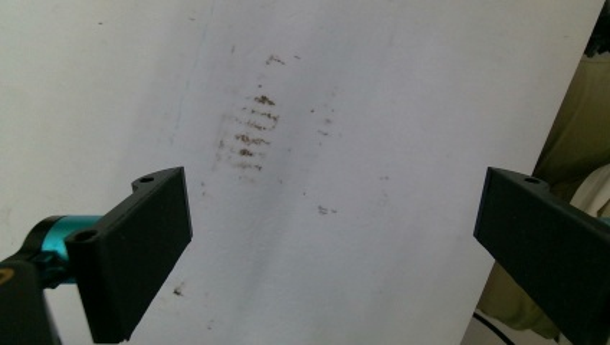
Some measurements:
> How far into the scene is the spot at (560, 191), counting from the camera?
The camera is 42.0 centimetres from the spot at (560, 191).
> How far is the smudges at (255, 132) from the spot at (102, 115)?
They're about 12.3 centimetres apart.
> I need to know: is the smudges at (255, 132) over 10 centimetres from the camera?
yes
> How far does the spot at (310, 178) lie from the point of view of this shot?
Roughly 26.1 centimetres.
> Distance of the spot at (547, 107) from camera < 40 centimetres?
yes
